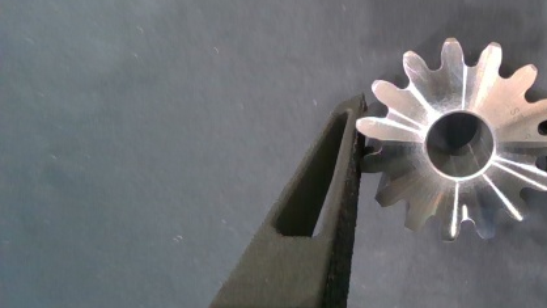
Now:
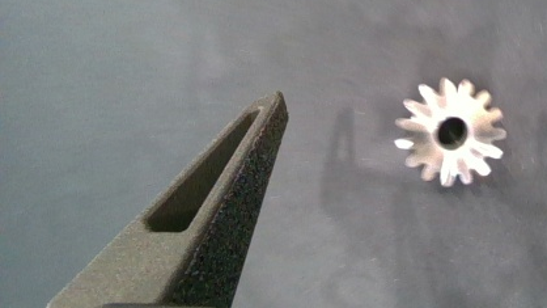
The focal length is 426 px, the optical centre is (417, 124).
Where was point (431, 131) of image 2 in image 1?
[420, 140]
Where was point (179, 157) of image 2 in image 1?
[92, 183]
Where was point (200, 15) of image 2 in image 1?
out of view
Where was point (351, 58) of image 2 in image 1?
[298, 29]
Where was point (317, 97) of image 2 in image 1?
[258, 90]
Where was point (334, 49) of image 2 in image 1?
[271, 17]
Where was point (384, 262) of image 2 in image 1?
[378, 291]
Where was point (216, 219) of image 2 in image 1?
on the gripper
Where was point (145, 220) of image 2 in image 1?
on the gripper
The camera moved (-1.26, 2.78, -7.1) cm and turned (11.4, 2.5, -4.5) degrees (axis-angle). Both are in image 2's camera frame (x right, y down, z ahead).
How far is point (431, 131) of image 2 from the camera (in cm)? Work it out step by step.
Same point in image 1: (420, 140)
Lens distortion: small
With the camera's turn undone = (420, 140) rotated by (-11.4, -2.5, 4.5) degrees = (396, 226)
Disparity in y = 226 − 131 = 95 px
Pixels from centre = 226 − 124 = 102 px
Depth = (focal length × move down − pixels from centre × move ahead) ÷ disparity = (426 × 2.78 − 102 × (-7.1)) ÷ 95 = (1184.28 − (-724.2)) ÷ 95 = 1908.48 ÷ 95 = 20.1 cm
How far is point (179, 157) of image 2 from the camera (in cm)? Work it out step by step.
Same point in image 1: (92, 183)
Lens distortion: small
With the camera's turn undone = (92, 183) rotated by (-11.4, -2.5, 4.5) degrees = (39, 248)
Disparity in x = 39 − 179 = -140 px
Pixels from centre = 39 − 417 = -378 px
Depth = (focal length × move right − pixels from centre × move ahead) ÷ disparity = (426 × (-1.26) − (-378) × (-7.1)) ÷ (-140) = (-536.76 − 2683.8) ÷ (-140) = -3220.56 ÷ (-140) = 23.0 cm
